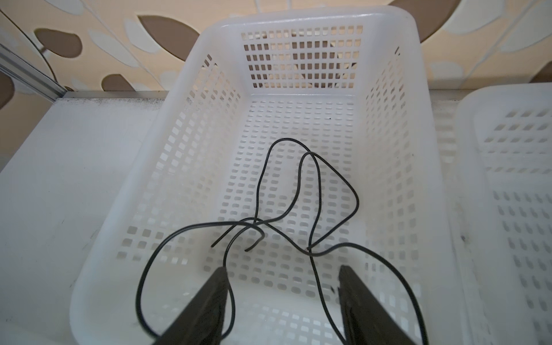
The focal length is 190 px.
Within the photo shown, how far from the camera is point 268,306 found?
0.214m

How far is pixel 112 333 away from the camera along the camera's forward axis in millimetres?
136

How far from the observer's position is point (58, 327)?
9.46 inches

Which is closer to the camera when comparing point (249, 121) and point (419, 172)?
point (419, 172)

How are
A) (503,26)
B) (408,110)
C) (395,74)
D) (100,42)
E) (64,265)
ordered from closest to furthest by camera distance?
(408,110)
(395,74)
(503,26)
(64,265)
(100,42)

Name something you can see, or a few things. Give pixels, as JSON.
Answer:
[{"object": "black cable", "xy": [256, 220]}]

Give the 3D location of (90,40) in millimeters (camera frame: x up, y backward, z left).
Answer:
(211, -344, 344)

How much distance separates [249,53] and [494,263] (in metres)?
0.328

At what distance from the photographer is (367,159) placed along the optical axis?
238 millimetres

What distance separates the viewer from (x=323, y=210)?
24.1cm

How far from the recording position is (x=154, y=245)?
197 mm

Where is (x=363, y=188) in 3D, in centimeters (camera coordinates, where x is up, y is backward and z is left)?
(-2.4, -23.5, -9.7)

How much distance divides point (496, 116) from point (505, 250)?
0.113 metres

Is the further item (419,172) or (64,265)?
(64,265)

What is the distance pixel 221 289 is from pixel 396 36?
0.270 m

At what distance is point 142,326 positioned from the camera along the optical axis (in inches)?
5.93

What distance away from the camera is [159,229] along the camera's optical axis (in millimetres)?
202

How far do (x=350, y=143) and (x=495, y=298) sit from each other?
0.632 ft
